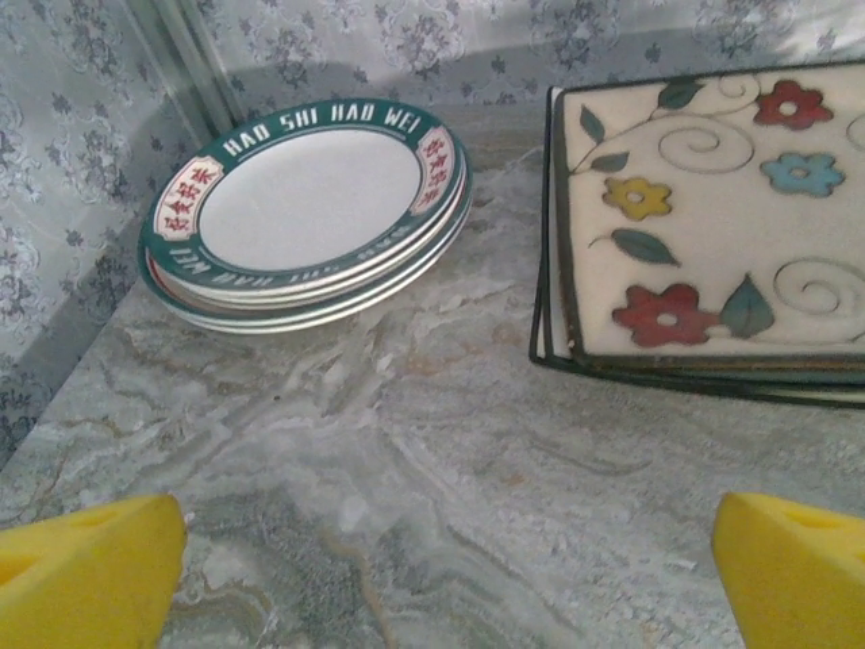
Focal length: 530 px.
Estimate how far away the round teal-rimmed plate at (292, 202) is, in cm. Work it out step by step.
Real size ≈ 17.9 cm
Edges: (149, 251), (459, 142)
Apparent size = √((459 - 149)² + (251 - 142)²) = 329 px
Depth = focal length · real size / apparent size = 530 · 17.9 / 329 = 28.8 cm
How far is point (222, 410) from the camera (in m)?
0.26
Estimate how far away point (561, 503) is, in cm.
20.5
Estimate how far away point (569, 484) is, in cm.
21.0
